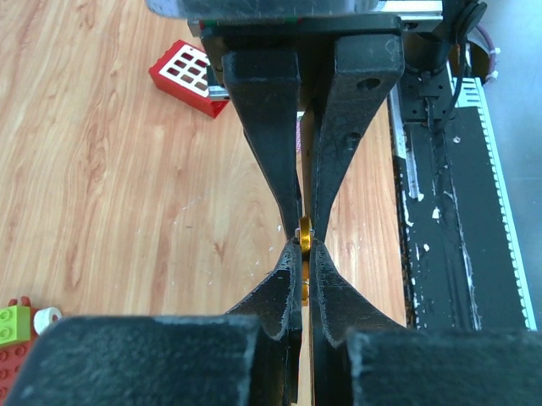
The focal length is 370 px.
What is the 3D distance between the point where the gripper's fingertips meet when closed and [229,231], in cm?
28.4

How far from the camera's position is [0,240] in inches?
17.36

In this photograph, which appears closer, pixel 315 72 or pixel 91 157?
pixel 315 72

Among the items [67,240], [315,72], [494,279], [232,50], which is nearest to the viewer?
[232,50]

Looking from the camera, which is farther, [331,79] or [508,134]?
[508,134]

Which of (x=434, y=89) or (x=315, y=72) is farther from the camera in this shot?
(x=434, y=89)

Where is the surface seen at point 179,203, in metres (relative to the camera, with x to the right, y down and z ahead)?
(-0.105, 0.001, 0.443)

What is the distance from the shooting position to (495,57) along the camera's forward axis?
48.2cm

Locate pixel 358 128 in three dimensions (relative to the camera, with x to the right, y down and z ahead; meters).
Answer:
(0.034, -0.029, 0.139)

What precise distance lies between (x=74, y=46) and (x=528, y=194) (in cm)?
63.6

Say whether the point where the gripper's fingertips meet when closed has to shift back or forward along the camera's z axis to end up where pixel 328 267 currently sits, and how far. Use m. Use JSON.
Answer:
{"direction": "back", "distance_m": 0.038}

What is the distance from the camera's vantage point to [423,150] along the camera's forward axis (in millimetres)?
446

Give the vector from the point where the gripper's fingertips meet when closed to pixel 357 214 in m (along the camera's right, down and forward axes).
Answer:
(0.087, -0.005, 0.274)

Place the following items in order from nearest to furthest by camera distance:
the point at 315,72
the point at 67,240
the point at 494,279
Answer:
the point at 315,72 < the point at 494,279 < the point at 67,240

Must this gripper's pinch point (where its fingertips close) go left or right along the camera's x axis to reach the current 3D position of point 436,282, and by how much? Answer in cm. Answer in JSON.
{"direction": "right", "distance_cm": 16.8}

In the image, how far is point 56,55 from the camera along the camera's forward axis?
53.9 cm

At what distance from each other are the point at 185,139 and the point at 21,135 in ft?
0.676

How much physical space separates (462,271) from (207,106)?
1.187 feet

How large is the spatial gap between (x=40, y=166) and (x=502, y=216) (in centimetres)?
55.9

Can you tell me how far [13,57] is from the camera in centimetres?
54.1

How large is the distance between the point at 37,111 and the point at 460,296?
56.6cm

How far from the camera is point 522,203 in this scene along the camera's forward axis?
409 mm

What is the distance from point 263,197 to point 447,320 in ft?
0.805

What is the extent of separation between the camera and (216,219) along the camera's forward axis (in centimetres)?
43.2

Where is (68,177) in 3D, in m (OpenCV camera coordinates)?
(-0.242, -0.031, 0.466)

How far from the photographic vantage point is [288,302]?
0.283 feet

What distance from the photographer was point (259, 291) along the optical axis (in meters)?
0.093
